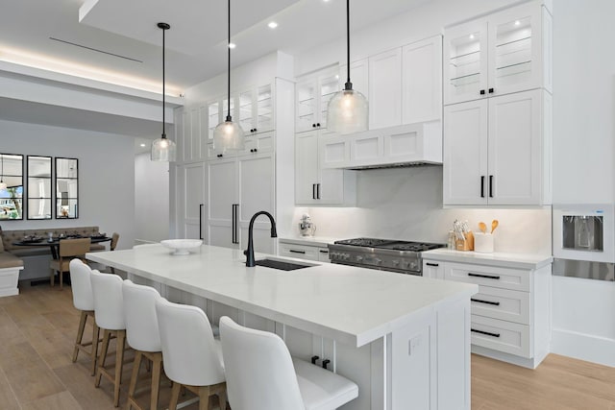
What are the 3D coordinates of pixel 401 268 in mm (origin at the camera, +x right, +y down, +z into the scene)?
(882, 597, 3734)

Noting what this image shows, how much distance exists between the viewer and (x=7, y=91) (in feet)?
16.4

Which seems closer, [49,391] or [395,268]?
[49,391]

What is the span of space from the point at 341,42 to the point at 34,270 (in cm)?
628

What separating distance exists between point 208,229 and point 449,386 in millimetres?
4676

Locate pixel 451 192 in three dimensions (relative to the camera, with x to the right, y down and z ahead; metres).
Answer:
(1.32, -0.11, 3.63)

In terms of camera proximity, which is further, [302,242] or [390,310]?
[302,242]

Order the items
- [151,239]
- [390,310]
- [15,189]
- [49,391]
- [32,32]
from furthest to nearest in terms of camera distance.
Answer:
[151,239], [15,189], [32,32], [49,391], [390,310]

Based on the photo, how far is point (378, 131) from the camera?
3.94 meters

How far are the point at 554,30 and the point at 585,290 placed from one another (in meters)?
2.19

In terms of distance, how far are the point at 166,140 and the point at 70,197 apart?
5191 mm

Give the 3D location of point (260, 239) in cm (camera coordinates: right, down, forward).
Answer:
(-60, 44, 508)

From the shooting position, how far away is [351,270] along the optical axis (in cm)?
253

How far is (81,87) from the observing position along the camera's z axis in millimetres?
5477

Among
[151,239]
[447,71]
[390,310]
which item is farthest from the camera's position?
[151,239]

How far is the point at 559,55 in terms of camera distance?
3.33 metres

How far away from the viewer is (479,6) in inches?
136

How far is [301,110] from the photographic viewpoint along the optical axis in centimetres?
505

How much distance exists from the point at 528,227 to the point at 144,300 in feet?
10.3

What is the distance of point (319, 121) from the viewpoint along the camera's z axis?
4762 mm

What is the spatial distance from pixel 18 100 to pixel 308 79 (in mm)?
3757

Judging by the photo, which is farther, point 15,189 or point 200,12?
point 15,189

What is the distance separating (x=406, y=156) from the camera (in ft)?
12.1
